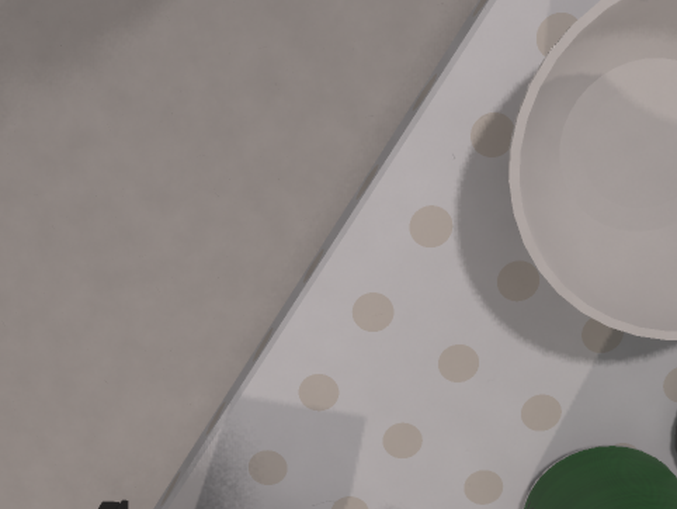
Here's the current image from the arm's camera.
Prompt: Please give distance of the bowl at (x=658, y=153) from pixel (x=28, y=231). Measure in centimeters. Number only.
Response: 117.7

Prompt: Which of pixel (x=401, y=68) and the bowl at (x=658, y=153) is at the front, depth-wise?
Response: bowl at (x=658, y=153)

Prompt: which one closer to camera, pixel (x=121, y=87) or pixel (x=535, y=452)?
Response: pixel (x=535, y=452)

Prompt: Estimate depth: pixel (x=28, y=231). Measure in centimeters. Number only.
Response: 122.1

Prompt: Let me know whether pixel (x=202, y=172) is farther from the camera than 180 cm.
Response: Nope.

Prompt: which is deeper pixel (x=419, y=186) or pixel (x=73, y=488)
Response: pixel (x=73, y=488)

